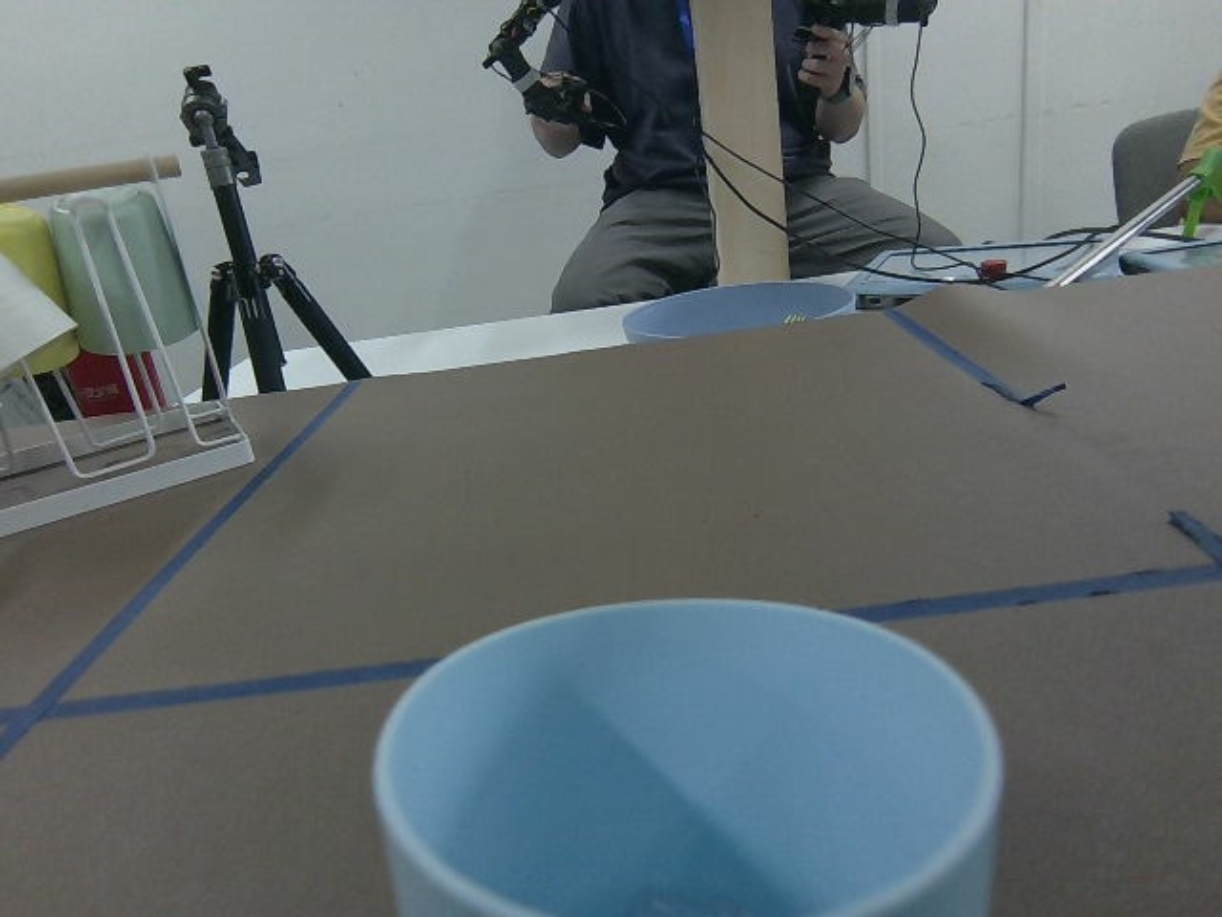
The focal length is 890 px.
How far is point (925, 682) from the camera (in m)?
0.15
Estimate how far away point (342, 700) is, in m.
0.28
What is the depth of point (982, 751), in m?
0.14
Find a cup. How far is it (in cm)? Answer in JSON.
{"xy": [676, 755], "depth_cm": 17.6}
